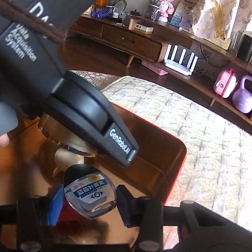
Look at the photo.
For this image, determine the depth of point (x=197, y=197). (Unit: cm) Point (x=197, y=197) sits about 23.4 centimetres away.
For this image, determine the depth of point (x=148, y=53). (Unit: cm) Point (x=148, y=53) sits about 154.5 centimetres away.
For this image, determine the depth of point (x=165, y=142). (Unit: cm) Point (x=165, y=142) sits about 22.1 centimetres away.
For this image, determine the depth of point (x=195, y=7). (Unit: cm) Point (x=195, y=7) sits about 133.2 centimetres away.
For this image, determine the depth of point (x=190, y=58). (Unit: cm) Point (x=190, y=58) sits about 152.2 centimetres away.
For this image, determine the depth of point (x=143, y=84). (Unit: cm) Point (x=143, y=84) sits about 40.1 centimetres away.
